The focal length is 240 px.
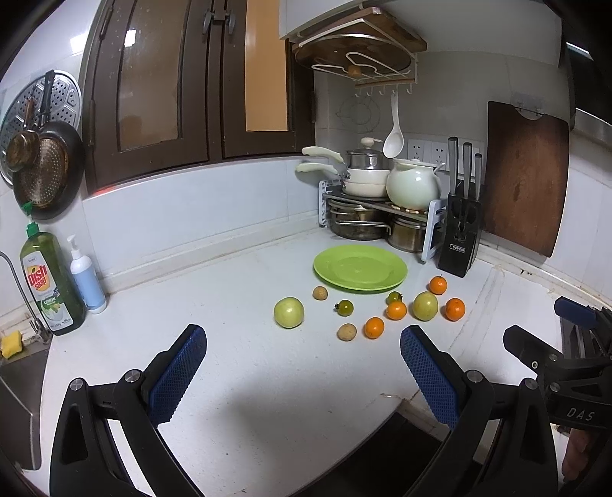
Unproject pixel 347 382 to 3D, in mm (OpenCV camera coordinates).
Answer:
(59, 163, 280)

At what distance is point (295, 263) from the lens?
596mm

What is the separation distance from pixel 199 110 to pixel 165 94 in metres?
0.118

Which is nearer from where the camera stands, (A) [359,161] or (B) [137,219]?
(B) [137,219]

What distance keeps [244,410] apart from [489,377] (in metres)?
0.353

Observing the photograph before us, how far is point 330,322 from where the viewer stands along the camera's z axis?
39.5 cm

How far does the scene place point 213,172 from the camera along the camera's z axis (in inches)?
22.00

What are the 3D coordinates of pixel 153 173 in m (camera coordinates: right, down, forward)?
(-0.403, -0.231, 0.510)

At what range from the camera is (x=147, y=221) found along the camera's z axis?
19.35 inches

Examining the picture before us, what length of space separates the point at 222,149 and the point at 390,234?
1.837ft

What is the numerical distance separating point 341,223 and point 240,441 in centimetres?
58.2

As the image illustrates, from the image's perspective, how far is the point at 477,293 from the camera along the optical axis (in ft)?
1.437

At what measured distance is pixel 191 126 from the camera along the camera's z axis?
0.526 m

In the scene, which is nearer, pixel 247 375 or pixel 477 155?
pixel 247 375

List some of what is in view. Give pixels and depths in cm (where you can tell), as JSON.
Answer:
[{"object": "pump bottle", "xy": [86, 275]}, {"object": "pot rack", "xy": [433, 224], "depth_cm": 52.1}, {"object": "black knife block", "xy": [461, 233], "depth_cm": 47.7}, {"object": "wooden cutting board", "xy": [526, 180]}, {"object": "empty green plate", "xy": [360, 268], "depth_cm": 55.6}]

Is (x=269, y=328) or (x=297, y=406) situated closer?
(x=297, y=406)

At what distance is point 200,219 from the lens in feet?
1.915

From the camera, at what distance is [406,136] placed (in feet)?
2.204
